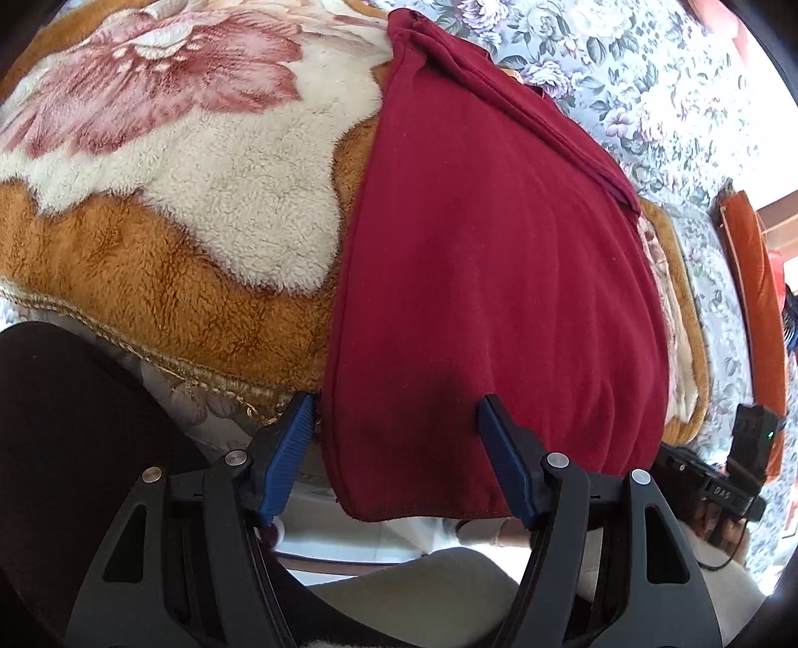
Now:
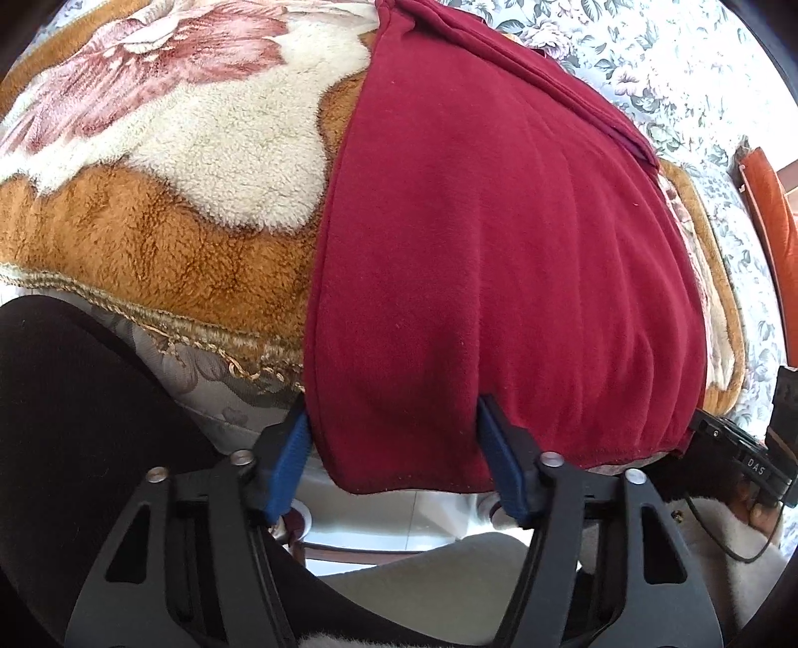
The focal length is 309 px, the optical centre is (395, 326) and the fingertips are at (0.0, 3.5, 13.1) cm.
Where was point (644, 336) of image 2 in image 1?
[608, 384]
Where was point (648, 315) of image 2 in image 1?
[614, 366]
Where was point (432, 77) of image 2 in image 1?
[440, 126]
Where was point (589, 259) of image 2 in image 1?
[564, 317]
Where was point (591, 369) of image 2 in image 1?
[559, 414]
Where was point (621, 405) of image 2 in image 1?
[585, 443]
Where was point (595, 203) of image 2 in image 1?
[574, 258]
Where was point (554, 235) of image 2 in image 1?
[535, 295]
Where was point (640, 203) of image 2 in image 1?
[617, 255]
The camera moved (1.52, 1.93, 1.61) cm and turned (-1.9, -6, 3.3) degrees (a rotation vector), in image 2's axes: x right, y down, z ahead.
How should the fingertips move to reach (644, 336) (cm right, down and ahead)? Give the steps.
Same point in image 1: (608, 384)
Lens distortion: too large to triangulate
Estimated depth ~ 15.1 cm
Right of the camera ~ 16.1 cm
Down from the camera ~ 0.6 cm
From the fingertips = (right, down, depth) - fingertips = (16.1, 0.6, 15.1) - (0.0, 3.5, 13.1) = (16.1, -2.9, 2.0) cm
Would closing now pinch that exact spot? no
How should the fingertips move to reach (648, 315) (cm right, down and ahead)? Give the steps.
Same point in image 1: (614, 366)
Lens distortion: too large to triangulate
Estimated depth ~ 15.8 cm
Right of the camera ~ 17.3 cm
Down from the camera ~ -0.7 cm
From the fingertips = (right, down, depth) - fingertips = (17.3, -0.7, 15.8) - (0.0, 3.5, 13.1) = (17.3, -4.2, 2.7) cm
Would closing now pinch that exact spot? no
